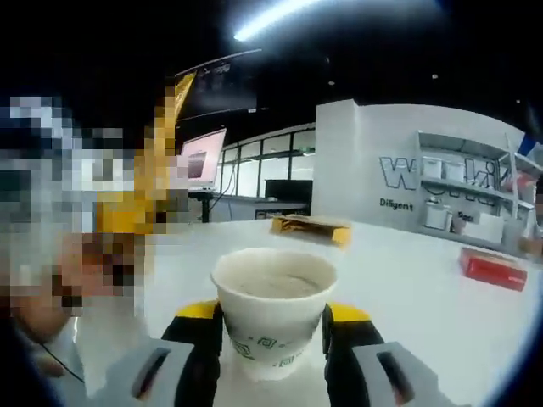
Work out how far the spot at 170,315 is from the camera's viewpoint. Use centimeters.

14.2

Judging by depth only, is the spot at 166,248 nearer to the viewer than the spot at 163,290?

No.

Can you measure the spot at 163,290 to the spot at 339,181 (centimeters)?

274.6

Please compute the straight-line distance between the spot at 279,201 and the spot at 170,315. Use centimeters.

254.7

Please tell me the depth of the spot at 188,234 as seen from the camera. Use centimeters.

46.1

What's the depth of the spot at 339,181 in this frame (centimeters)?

257.7

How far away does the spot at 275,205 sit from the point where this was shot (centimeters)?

251.1

